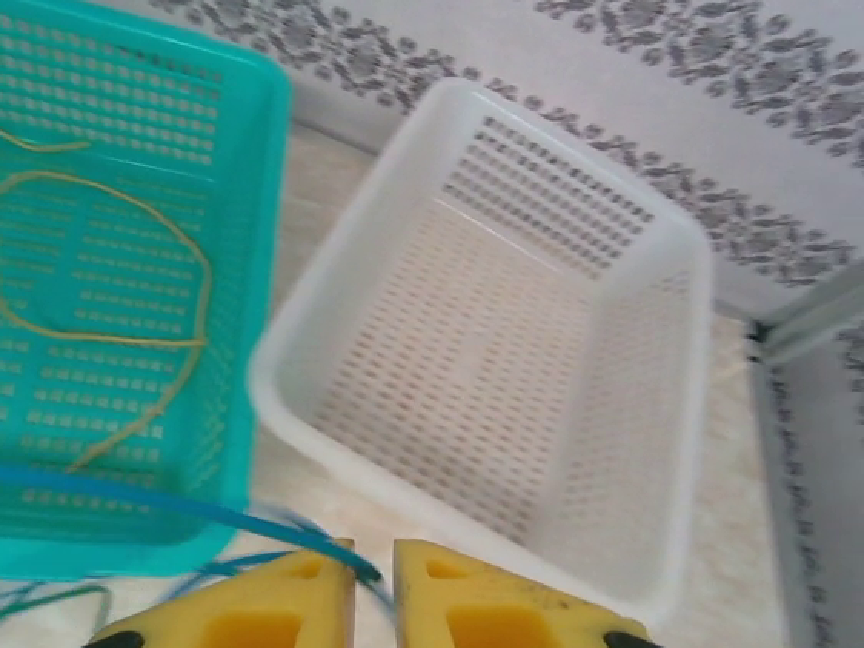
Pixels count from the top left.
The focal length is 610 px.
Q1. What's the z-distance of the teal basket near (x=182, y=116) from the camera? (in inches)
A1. 17.7 inches

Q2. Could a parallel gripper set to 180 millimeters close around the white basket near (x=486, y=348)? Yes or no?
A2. no

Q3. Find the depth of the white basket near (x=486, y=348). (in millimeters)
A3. 489 millimeters

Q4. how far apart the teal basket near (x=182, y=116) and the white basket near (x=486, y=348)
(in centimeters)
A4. 29.4 centimeters

